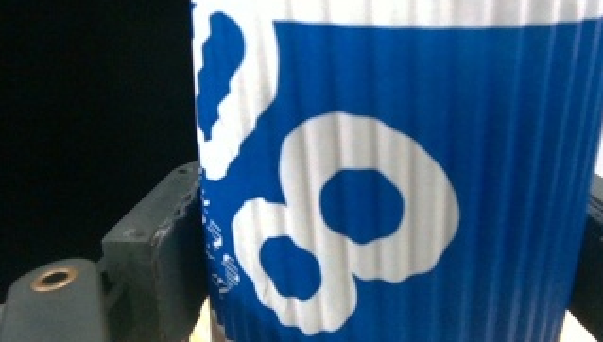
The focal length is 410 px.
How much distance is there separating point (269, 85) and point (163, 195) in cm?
4.2

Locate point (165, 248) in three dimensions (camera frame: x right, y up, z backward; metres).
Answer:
(-0.023, -0.013, -0.072)

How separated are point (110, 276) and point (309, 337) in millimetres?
35

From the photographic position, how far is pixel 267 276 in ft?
0.21

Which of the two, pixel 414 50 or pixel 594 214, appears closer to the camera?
pixel 414 50

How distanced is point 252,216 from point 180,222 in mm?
21

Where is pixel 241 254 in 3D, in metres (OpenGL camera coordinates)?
(-0.009, -0.013, -0.066)

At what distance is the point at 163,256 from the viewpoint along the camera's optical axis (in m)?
0.07

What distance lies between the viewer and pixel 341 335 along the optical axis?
62mm

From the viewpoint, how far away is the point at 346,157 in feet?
0.17

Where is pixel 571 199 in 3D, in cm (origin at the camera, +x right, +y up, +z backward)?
(4.1, -0.4, -5.9)

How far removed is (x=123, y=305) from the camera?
7.1 centimetres

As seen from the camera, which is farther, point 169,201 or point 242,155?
point 169,201

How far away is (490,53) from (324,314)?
0.140 feet

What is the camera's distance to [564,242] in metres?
0.06

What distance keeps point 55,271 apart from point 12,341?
0.01 meters

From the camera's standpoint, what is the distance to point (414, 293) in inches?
2.27

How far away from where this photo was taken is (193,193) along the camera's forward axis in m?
0.08

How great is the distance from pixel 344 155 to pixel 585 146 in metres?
0.04

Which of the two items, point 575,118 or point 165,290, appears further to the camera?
point 165,290

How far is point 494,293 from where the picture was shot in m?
0.06
